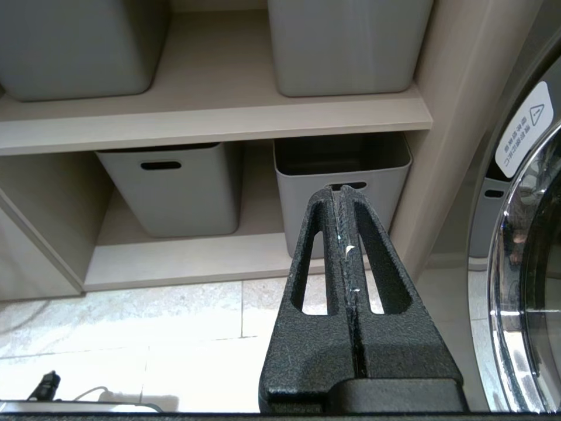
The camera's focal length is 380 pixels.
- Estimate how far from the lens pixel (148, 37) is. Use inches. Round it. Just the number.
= 25
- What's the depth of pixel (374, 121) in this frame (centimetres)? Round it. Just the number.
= 57
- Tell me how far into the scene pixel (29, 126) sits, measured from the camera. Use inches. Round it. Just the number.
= 24
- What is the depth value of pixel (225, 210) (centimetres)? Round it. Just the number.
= 87
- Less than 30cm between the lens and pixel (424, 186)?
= No.
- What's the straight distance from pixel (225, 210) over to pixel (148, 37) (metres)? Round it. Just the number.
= 0.38
